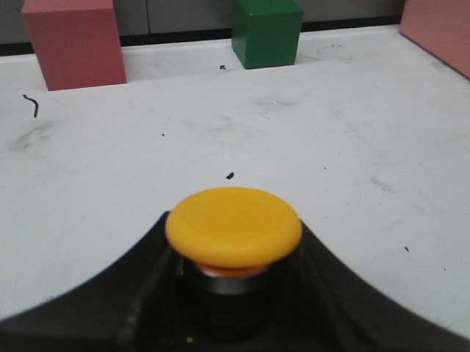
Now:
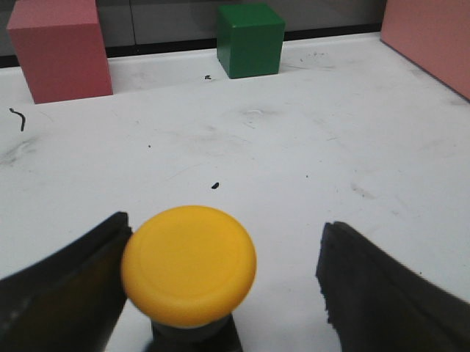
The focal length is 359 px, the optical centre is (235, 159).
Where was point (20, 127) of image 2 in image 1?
[33, 114]
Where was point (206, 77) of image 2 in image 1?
[221, 67]
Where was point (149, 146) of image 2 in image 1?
[163, 134]
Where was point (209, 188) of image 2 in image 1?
[224, 178]
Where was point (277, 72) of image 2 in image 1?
[293, 63]
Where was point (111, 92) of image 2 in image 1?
[125, 81]
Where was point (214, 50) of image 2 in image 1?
[229, 41]
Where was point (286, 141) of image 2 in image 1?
[303, 132]
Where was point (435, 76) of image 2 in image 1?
[457, 70]
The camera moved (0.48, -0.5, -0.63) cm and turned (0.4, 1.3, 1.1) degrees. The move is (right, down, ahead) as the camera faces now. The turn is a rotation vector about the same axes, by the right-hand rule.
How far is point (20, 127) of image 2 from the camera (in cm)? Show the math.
Same point in image 1: (33, 114)
Lens distortion: small
Corrected for the turn = (33, 114) rotated by (-0.4, -1.3, -1.1) degrees = (21, 120)
Shift in y = 120 - 127 = -7 px, too small to triangulate
Depth ≈ 26.2 cm
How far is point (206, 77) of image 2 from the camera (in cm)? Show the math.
Same point in image 1: (221, 67)
Lens distortion: small
Corrected for the turn = (221, 67) rotated by (-0.4, -1.3, -1.1) degrees = (211, 70)
Shift in y = 70 - 77 = -7 px, too small to triangulate
Depth ≈ 33.0 cm
